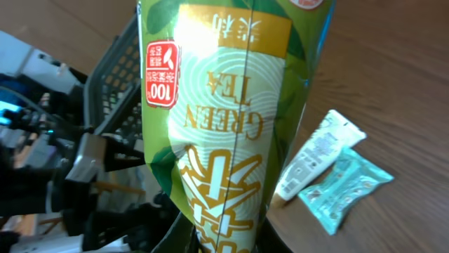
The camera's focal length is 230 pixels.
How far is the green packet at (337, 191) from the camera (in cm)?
38.8
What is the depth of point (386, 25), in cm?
45.7
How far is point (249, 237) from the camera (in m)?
0.07
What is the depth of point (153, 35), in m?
0.06
